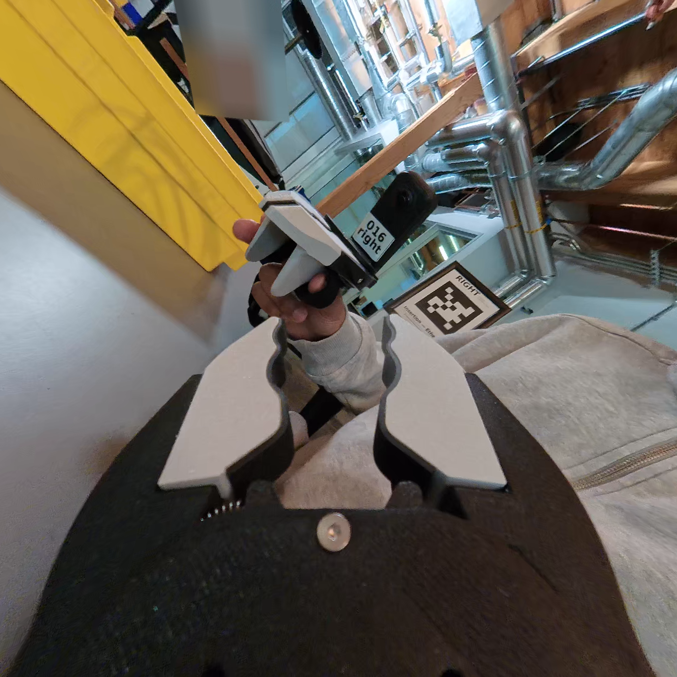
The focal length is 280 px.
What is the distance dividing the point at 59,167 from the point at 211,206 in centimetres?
11.8

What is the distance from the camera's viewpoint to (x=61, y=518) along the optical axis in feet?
0.32

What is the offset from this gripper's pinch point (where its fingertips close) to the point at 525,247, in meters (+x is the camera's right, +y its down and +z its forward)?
(1.870, -0.898, 2.693)

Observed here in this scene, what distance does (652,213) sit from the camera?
7.704 ft

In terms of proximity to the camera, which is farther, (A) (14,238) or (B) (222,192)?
(B) (222,192)

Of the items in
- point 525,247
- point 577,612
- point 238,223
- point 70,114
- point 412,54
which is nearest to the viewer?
point 577,612

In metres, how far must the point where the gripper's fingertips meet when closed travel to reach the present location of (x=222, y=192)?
0.25

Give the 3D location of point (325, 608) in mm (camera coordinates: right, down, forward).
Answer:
(-2, 40, 42)

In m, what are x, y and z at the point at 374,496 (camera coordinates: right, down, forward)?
(0.030, 0.134, 0.241)

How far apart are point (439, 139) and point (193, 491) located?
140.24 inches

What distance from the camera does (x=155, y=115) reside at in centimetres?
25.8

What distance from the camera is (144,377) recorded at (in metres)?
0.17

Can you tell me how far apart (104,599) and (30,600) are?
7.1cm

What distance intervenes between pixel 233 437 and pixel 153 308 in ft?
0.62

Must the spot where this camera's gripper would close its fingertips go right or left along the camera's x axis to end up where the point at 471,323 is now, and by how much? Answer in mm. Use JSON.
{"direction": "right", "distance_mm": 411}

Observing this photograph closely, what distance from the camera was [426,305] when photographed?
0.92 metres

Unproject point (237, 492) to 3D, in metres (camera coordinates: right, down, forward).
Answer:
(-0.023, 0.035, 0.065)

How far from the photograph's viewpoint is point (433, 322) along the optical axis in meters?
0.89

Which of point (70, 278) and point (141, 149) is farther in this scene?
point (141, 149)

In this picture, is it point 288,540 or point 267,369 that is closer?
point 288,540

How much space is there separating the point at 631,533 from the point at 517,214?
125.10 inches

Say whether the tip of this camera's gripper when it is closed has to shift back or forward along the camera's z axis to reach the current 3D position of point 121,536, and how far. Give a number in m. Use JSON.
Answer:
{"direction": "back", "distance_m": 0.091}

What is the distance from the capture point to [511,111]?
208.4cm

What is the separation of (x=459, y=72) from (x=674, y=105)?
175.1 centimetres

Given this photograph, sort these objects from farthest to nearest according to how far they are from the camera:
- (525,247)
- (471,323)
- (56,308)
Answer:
1. (525,247)
2. (471,323)
3. (56,308)

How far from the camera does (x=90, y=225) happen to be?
0.698 ft

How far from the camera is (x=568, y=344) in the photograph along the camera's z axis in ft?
1.00
